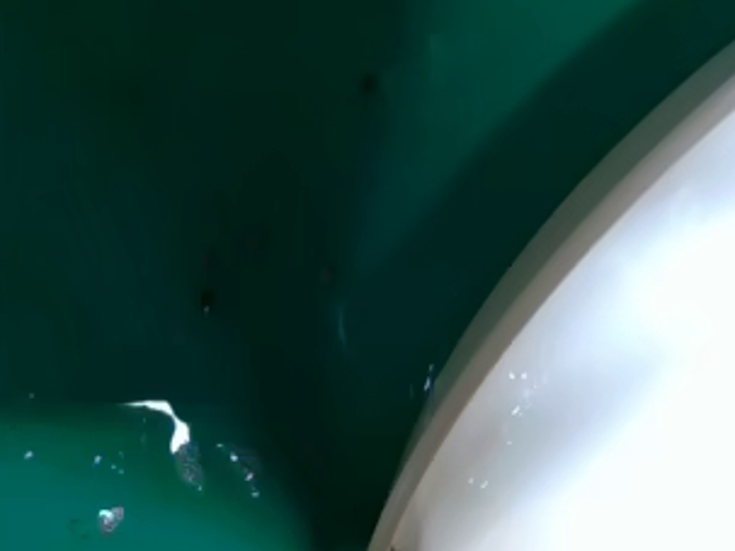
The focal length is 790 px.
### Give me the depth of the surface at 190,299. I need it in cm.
8.0

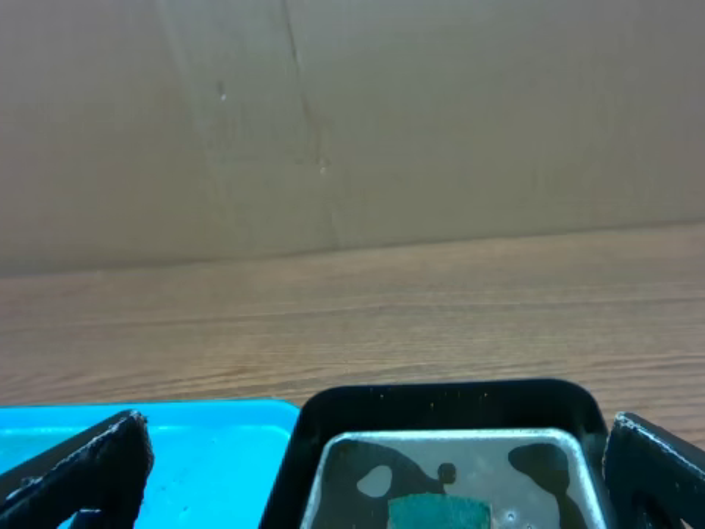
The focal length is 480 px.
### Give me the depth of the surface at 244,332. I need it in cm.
51.1

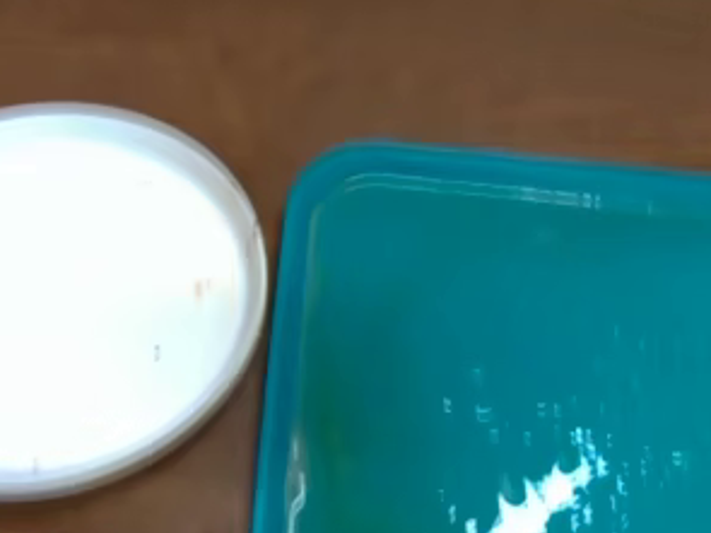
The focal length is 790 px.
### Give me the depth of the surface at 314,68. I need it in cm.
47.4

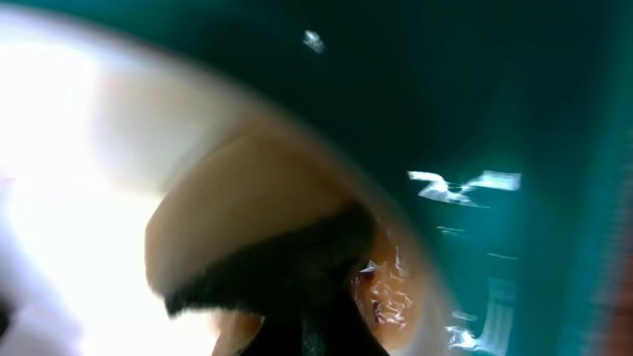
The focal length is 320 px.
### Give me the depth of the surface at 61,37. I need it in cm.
8.7

